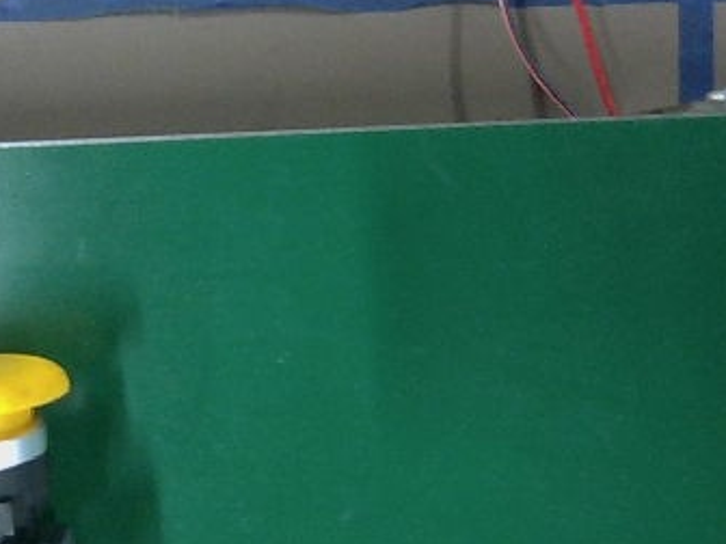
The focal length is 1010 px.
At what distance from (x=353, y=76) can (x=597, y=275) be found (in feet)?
0.321

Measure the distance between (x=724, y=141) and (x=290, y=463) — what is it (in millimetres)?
120

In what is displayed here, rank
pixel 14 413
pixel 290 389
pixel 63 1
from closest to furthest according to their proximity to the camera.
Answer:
pixel 14 413 → pixel 290 389 → pixel 63 1

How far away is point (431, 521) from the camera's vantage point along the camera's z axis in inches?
9.00

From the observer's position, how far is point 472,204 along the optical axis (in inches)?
8.83

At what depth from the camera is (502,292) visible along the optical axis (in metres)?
0.226

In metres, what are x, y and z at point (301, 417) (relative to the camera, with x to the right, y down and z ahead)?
(-0.014, 0.033, 0.225)

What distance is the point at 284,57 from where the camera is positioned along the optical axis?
0.284 metres

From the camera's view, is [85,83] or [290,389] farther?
[85,83]

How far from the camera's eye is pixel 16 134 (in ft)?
0.921

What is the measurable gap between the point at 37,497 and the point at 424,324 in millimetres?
92

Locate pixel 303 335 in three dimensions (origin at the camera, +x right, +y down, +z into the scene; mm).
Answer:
(-13, 14, 224)

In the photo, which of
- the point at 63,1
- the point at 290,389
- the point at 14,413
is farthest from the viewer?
the point at 63,1

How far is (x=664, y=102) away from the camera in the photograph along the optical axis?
11.50 inches

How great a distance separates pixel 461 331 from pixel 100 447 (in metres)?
0.085

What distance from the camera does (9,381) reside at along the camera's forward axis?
0.676 ft

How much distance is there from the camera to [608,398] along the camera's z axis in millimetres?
230

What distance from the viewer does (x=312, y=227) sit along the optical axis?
0.729 feet

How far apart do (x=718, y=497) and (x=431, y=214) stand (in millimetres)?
92

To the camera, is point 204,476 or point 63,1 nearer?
point 204,476

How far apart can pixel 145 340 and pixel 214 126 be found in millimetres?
85

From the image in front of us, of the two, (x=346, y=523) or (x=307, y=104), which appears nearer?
(x=346, y=523)

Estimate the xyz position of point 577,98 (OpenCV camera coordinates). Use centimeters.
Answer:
(6.1, -5.0, 29.0)
